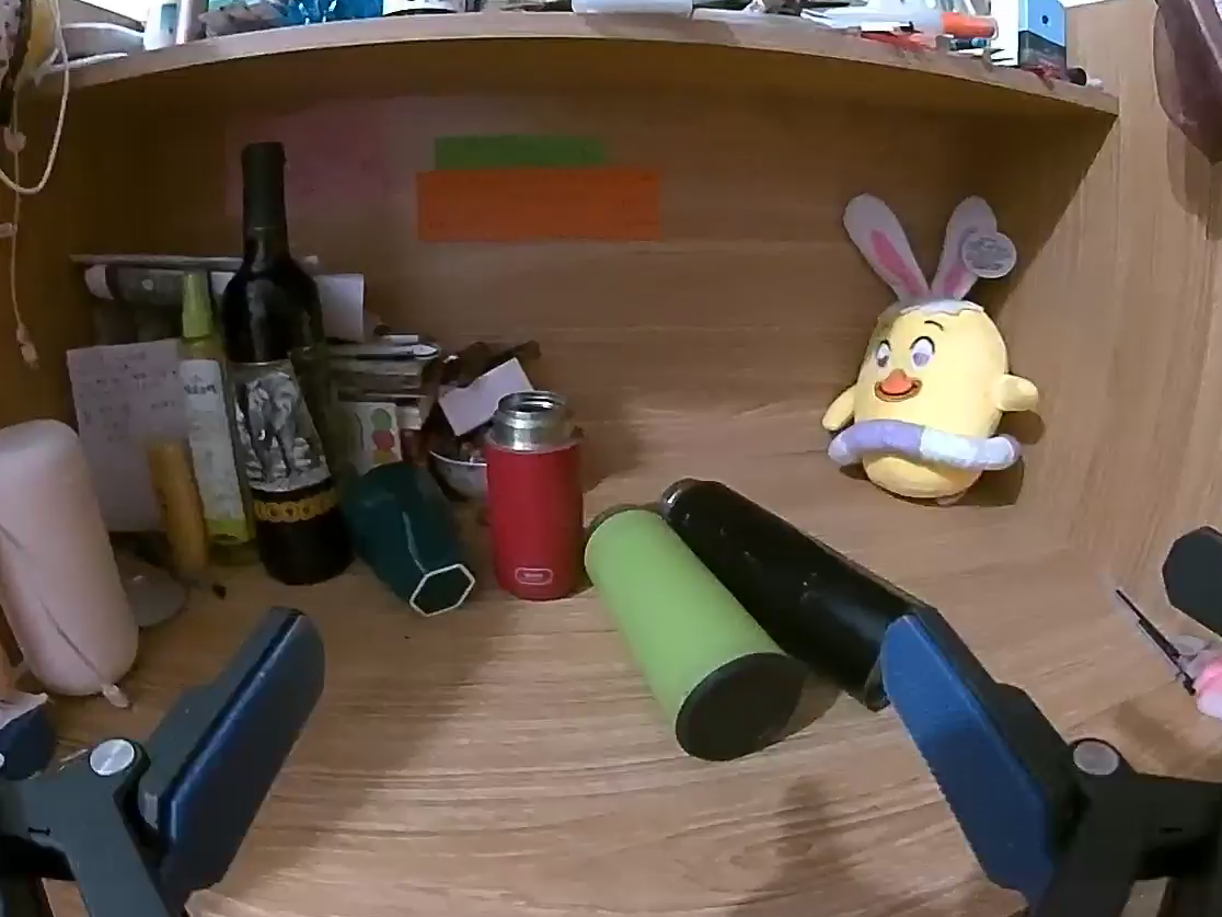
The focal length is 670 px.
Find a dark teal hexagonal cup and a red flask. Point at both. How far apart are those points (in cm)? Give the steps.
Dark teal hexagonal cup: pixel (414, 542), depth: about 39.9 cm
Red flask: pixel (534, 493), depth: about 40.2 cm
Gap across the image: about 8.2 cm
Depth gap = 40.2 - 39.9 = 0.3 cm
Distance = sqrt(gap across the image^2 + depth gap^2) = sqrt(8.2^2 + 0.3^2) = 8.2 cm
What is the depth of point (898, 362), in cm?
54.0
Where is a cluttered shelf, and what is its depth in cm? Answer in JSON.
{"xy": [606, 44], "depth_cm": 34.1}
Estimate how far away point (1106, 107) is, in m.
0.36
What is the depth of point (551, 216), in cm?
56.2
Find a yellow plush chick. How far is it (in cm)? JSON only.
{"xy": [929, 394], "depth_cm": 50.8}
